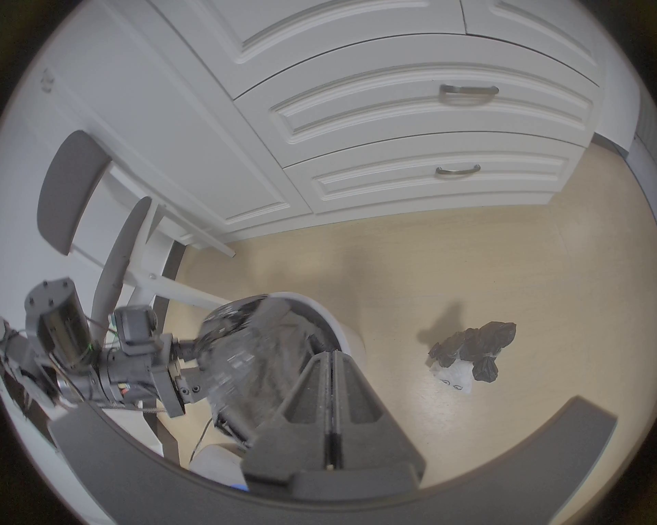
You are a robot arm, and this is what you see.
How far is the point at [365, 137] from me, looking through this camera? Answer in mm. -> 300 mm
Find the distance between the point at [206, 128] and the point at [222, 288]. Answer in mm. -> 605 mm
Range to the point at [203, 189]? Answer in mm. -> 443 mm
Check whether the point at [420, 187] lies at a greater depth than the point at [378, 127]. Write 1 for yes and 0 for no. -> 1
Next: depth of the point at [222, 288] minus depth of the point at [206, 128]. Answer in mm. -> 418 mm
